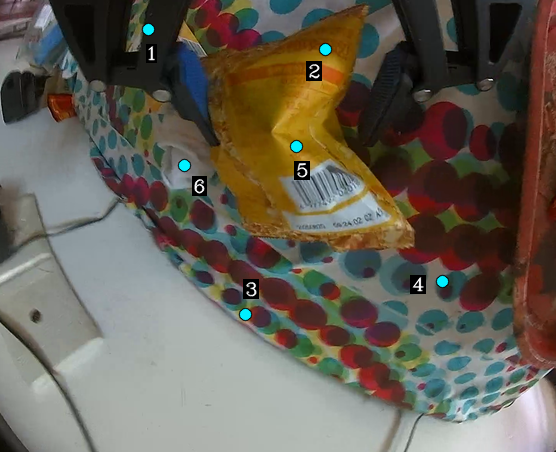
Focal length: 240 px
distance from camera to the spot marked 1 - 3.8 cm
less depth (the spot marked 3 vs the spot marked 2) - the spot marked 2
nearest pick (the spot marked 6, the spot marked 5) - the spot marked 5
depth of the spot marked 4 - 12.9 cm
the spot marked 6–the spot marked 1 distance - 10.7 cm
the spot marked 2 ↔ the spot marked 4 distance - 15.2 cm
